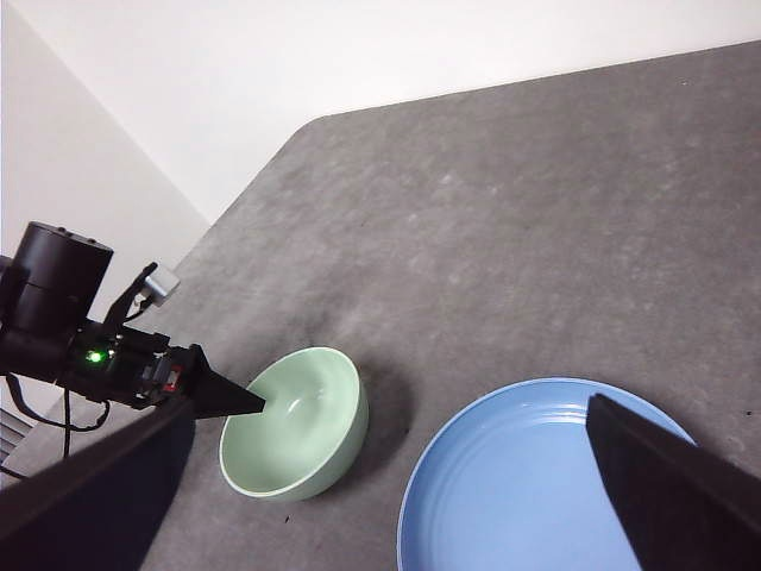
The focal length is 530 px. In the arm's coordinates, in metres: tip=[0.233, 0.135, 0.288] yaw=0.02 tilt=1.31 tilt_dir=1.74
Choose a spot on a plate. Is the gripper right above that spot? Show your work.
Plate: pixel (535, 493)
Going straight down, the gripper lands: below the image
Gap right in the image ≈ -0.028 m
Gap up in the image ≈ 0.122 m
Image right, in the arm's axes = (cos(yaw), sin(yaw)) = (cos(0.02), sin(0.02)) = (1.000, 0.020)
Image up, in the arm's axes = (-sin(yaw), cos(yaw)) = (-0.020, 1.000)
Move = gap right * image right + gap up * image up = -0.028 * (1.000, 0.020) + 0.122 * (-0.020, 1.000) = (-0.030, 0.121) m
Goal = tip + move = (0.233, 0.135) + (-0.030, 0.121) = (0.203, 0.256) m
Distance to move = sqrt((-0.030)^2 + 0.121^2) = 0.125 m
Lined up (within 0.02 m)? 0.125 >= 0.02, so no
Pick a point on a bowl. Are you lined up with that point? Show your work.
Bowl: pixel (299, 421)
Going straight down, the gripper lands: below the image
Gap right in the image ≈ -0.229 m
Gap up in the image ≈ 0.240 m
Image right, in the arm's axes = (cos(yaw), sin(yaw)) = (cos(0.02), sin(0.02)) = (1.000, 0.020)
Image up, in the arm's axes = (-sin(yaw), cos(yaw)) = (-0.020, 1.000)
Move = gap right * image right + gap up * image up = -0.229 * (1.000, 0.020) + 0.240 * (-0.020, 1.000) = (-0.234, 0.235) m
Goal = tip + move = (0.233, 0.135) + (-0.234, 0.235) = (-0.001, 0.370) m
Distance to move = sqrt((-0.234)^2 + 0.235^2) = 0.332 m
Lined up (within 0.02 m)? 0.332 >= 0.02, so no
